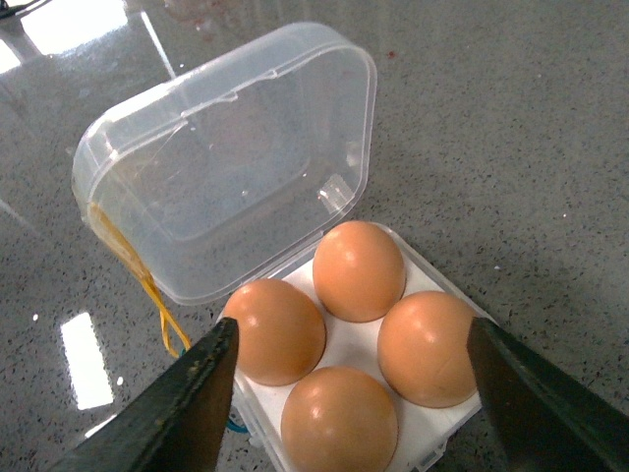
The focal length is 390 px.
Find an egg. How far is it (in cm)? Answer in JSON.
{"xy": [339, 420], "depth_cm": 12.7}
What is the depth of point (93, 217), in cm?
10.8
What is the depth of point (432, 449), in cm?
14.0
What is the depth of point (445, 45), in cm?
36.6
